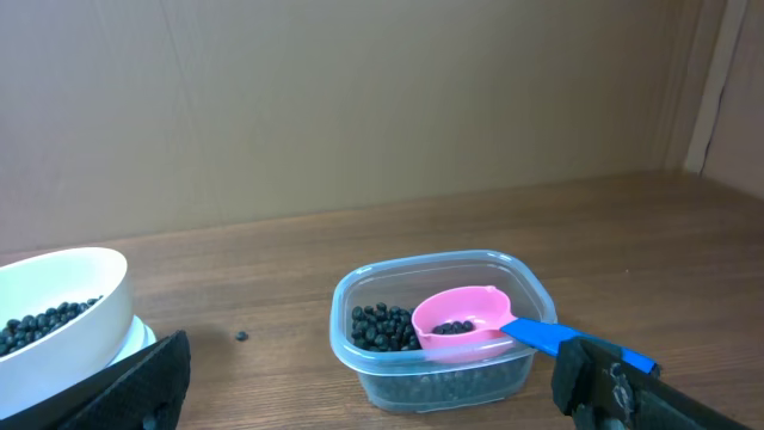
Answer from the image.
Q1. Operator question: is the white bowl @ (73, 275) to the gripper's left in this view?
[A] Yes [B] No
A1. A

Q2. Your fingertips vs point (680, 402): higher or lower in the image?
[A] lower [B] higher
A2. B

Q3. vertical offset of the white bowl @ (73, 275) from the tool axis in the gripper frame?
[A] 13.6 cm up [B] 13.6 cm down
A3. B

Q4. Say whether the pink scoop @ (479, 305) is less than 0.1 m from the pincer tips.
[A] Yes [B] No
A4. B

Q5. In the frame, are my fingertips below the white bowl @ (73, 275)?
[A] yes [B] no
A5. A

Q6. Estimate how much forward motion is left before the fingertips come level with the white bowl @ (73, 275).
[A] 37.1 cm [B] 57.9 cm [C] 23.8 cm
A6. C

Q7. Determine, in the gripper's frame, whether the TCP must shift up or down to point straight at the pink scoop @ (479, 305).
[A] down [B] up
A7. A

